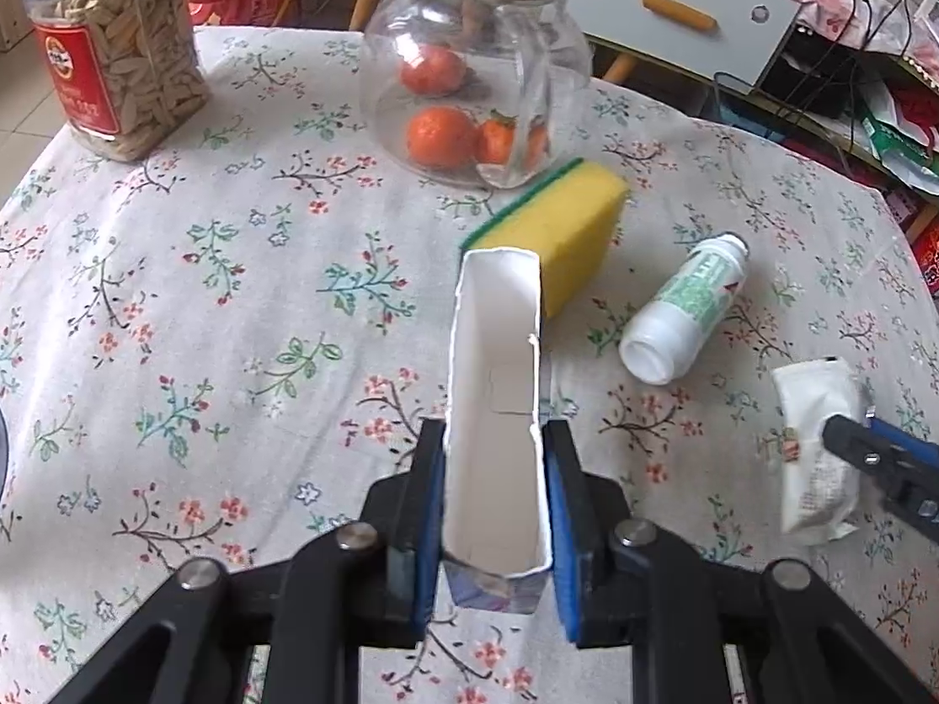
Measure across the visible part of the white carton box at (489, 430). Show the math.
True size ~ 2.0 cm
Endpoints: (446, 430), (540, 430)
Size in the image = 540 - 446 = 94 px
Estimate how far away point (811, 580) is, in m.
0.057
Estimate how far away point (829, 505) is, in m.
0.200
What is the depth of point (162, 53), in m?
0.237
